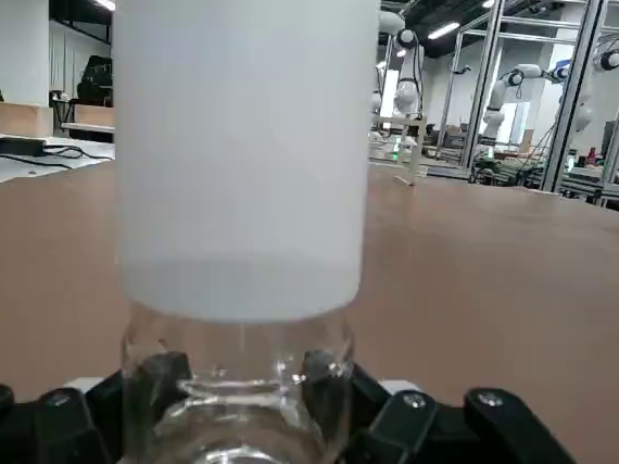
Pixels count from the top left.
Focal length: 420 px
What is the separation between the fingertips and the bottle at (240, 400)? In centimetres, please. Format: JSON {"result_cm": 6.5}
